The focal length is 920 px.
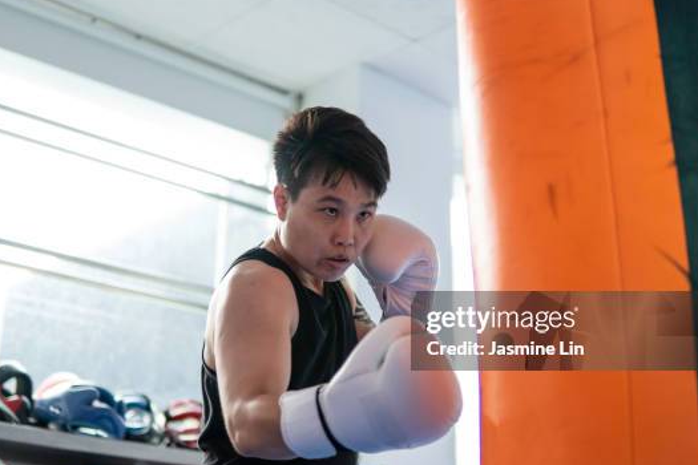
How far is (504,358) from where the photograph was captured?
1.21m

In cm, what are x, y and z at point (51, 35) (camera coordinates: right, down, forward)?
(-114, -75, 351)

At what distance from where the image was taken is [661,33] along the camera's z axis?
4.12ft

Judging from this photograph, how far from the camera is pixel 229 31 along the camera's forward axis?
3.72 meters

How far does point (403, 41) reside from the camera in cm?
382

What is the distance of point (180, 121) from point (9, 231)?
2.99 feet

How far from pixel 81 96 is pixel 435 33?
143cm

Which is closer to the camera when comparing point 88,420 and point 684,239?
point 684,239

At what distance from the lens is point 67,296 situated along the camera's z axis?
336 cm

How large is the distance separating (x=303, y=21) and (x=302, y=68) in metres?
0.39

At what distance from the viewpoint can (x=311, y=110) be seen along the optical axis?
55.5 inches

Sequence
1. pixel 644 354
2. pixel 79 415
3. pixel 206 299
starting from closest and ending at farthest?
pixel 644 354, pixel 79 415, pixel 206 299

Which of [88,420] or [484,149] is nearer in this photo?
[484,149]

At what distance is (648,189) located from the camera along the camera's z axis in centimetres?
119

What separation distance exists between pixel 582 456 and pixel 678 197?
1.16 ft

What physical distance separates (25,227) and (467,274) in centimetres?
216

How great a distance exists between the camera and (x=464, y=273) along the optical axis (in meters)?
4.51

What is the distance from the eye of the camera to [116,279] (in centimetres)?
349

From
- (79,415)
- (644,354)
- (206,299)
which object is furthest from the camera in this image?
(206,299)

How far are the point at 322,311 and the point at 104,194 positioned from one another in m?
2.38

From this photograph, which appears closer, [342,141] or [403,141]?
[342,141]

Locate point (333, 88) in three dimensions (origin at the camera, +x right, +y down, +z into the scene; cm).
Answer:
(-7, -64, 409)

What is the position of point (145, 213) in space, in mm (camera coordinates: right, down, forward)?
(-817, -77, 3694)
